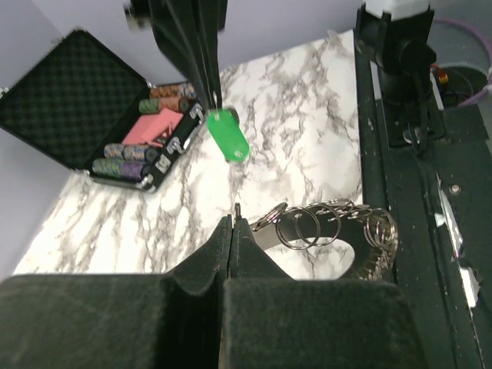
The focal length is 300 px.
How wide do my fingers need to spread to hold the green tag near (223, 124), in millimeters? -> approx. 21 millimetres
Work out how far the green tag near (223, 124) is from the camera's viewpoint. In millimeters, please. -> approx. 229 millimetres
